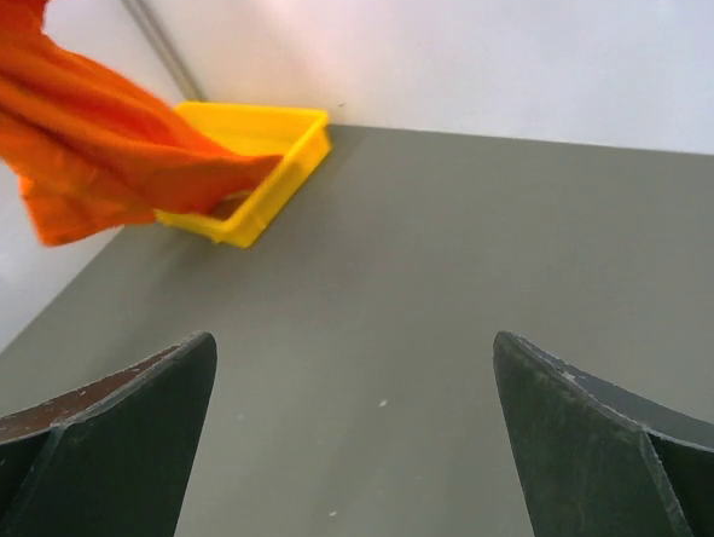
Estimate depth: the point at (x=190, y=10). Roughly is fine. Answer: It's 77cm away.
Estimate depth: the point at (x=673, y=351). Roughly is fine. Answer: It's 39cm away.
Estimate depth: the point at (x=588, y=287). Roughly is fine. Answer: It's 46cm away.
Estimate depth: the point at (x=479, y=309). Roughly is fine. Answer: It's 48cm away.
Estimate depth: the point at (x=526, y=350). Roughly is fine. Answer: It's 12cm away.
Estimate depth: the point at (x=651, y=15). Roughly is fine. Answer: It's 44cm away.
